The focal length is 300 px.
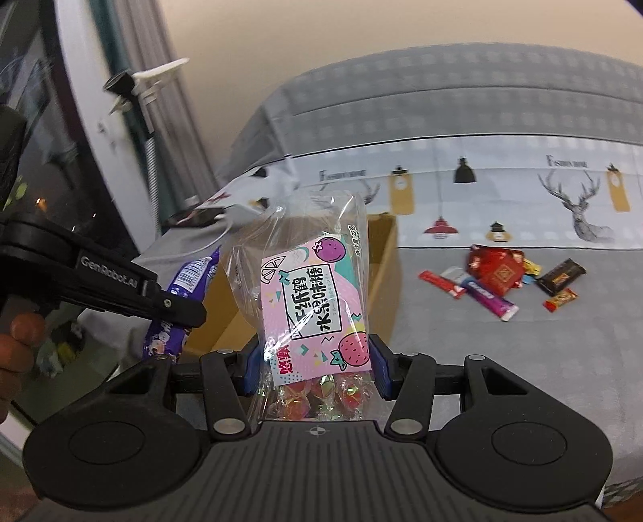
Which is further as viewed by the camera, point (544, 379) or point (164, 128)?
point (164, 128)

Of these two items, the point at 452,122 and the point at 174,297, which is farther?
the point at 452,122

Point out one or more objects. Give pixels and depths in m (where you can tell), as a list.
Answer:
- grey bed cover [523, 353]: 0.343 m
- box [382, 257]
- pink label [314, 305]: 0.126 m

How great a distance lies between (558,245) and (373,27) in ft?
2.565

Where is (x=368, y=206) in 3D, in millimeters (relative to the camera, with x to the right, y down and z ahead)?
(130, -161, 770)

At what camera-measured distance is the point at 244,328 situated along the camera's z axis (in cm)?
50.3

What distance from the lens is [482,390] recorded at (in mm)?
67

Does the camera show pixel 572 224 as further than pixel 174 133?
No

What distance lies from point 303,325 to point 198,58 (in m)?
1.262

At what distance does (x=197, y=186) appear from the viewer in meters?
1.109

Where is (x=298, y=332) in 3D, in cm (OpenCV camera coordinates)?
(-0.9, 2.6, 12.2)

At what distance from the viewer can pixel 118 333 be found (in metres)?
0.384

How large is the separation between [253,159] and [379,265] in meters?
0.565

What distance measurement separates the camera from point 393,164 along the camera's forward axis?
0.724 m

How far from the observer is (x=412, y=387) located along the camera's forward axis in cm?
7.3

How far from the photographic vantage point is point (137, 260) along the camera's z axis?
49.8 centimetres

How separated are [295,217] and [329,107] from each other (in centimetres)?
72.1

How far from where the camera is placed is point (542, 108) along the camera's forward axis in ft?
1.692
